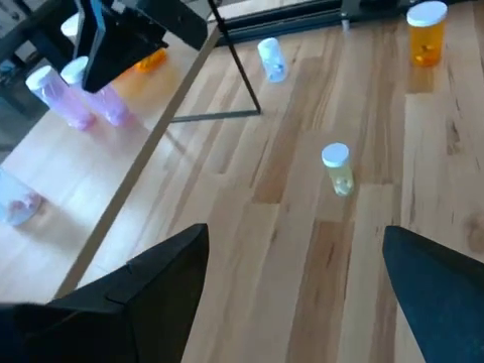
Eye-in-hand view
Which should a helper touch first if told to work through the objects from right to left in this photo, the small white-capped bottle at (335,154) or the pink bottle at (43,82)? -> the small white-capped bottle
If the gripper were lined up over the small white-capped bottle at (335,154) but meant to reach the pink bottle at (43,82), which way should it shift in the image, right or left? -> left
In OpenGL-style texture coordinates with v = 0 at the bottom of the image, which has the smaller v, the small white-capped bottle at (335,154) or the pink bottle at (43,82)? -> the small white-capped bottle
